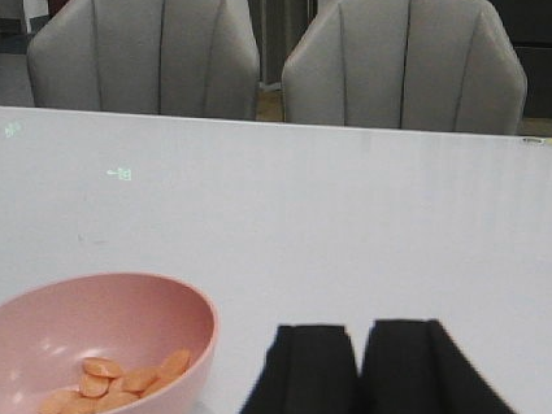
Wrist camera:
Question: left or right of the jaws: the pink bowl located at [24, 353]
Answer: Left.

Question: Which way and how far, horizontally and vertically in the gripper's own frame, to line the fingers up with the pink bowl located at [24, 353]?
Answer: 18.1 cm to the left, 13.5 cm down.

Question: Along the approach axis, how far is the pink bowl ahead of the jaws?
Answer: 20.3 cm.

